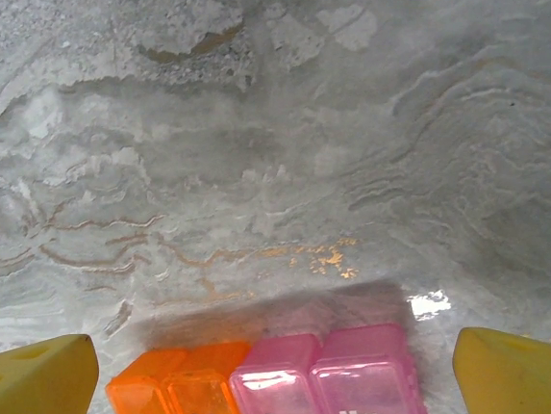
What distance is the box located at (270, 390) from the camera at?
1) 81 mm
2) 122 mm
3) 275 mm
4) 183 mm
2
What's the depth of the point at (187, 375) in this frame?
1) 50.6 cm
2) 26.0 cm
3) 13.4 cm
3
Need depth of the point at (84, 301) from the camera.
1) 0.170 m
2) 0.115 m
1
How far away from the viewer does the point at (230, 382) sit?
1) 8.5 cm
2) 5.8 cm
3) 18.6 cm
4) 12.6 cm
4
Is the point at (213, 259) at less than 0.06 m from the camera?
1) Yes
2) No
2
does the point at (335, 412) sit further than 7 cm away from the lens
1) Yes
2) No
1
